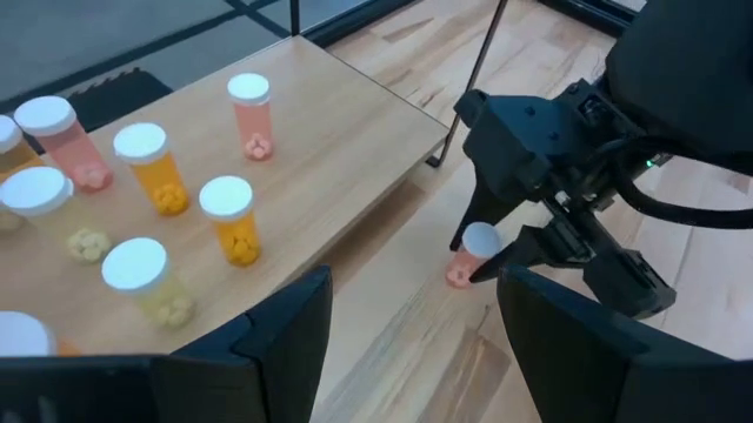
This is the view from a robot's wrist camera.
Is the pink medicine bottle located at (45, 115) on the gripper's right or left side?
Should be left.
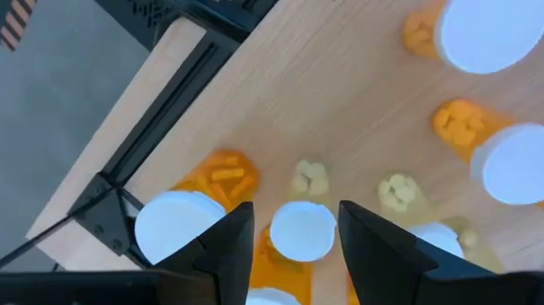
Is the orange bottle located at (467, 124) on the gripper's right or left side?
Should be right.
